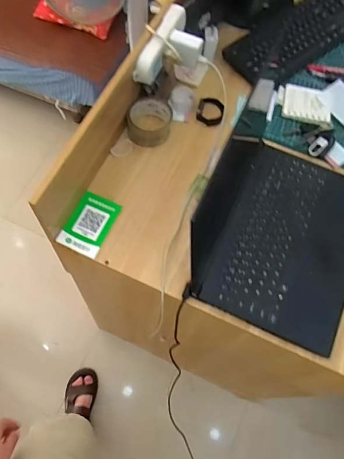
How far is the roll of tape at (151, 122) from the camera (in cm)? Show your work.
Endpoints: (149, 97), (149, 147)
Actual size ≈ 10.3 cm
Apparent size = 147 - 97 = 50 px
Focal length ≈ 360 px
Distance = focal length * actual size / apparent size = 360 * 10.3 / 50 = 74.2 cm
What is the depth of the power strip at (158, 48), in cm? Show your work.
Endpoints: (182, 6), (138, 82)
Actual size ≈ 17.0 cm
Apparent size = sqrt((182 - 138)^2 + (82 - 6)^2) = 88 px
Distance = focal length * actual size / apparent size = 360 * 17.0 / 88 = 69.5 cm
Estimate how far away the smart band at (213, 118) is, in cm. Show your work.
Endpoints: (210, 97), (210, 126)
Actual size ≈ 6.2 cm
Apparent size = 126 - 97 = 29 px
Distance = focal length * actual size / apparent size = 360 * 6.2 / 29 = 77.0 cm
